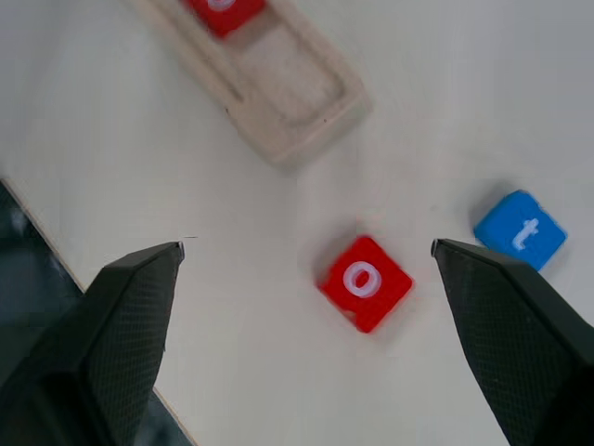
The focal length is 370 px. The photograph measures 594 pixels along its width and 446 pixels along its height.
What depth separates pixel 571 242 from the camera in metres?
0.167

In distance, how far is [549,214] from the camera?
0.170m

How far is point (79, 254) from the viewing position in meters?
0.160

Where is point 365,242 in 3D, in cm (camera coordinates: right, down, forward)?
(3.2, 0.9, 16.1)

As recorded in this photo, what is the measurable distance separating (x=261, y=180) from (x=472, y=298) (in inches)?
4.18

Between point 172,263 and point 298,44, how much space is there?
0.435ft

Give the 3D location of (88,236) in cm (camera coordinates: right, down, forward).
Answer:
(-9.1, 0.6, 16.2)

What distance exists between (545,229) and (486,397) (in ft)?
0.363

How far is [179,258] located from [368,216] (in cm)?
9.0

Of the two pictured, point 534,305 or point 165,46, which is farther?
point 165,46

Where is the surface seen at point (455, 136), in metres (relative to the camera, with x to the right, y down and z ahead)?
(0.079, -0.042, 0.176)

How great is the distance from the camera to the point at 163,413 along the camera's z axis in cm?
14.7

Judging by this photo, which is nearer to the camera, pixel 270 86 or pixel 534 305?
pixel 534 305

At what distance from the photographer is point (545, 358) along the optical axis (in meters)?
0.061

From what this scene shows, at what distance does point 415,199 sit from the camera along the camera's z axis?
16.8 cm

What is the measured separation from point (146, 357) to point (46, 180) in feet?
0.426

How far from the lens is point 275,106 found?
0.564 ft

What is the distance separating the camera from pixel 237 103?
171 millimetres

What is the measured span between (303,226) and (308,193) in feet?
0.050

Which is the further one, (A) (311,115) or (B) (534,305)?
(A) (311,115)

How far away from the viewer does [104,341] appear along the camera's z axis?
0.061 metres
